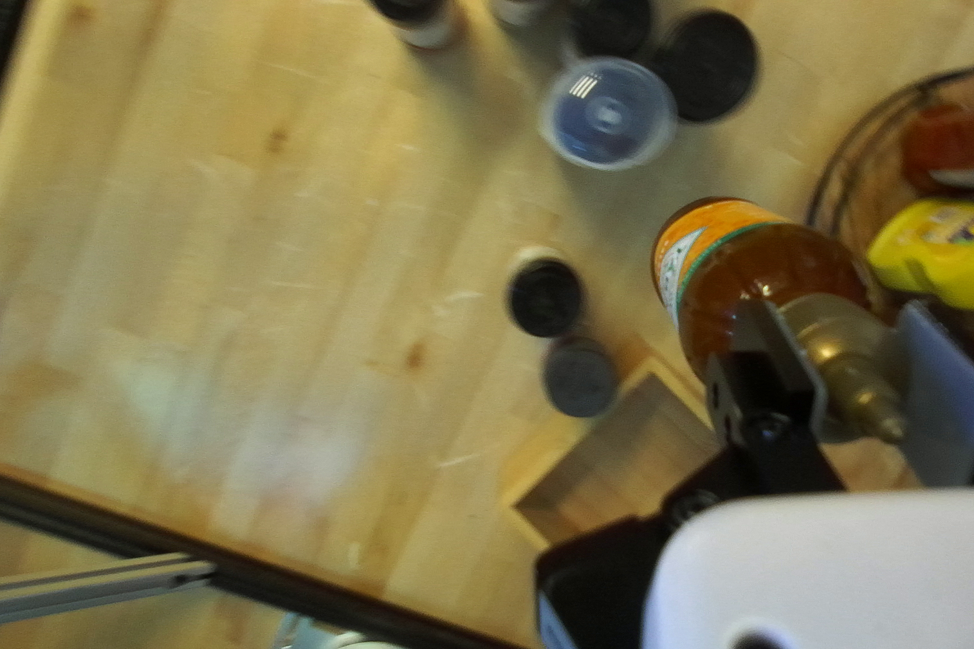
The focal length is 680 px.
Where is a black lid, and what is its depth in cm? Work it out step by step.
Location: (703, 66)
Edges: (669, 87), (752, 38)
Size in pixels = sqrt((752 - 669)^2 + (87 - 38)^2) = 96 px
Real size ≈ 4.9 cm
Distance = focal length * real size / size in pixels = 680 * 4.9 / 96 = 34.7 cm
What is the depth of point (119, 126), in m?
0.439
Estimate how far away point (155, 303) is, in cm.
46.6
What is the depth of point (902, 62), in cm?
47.1
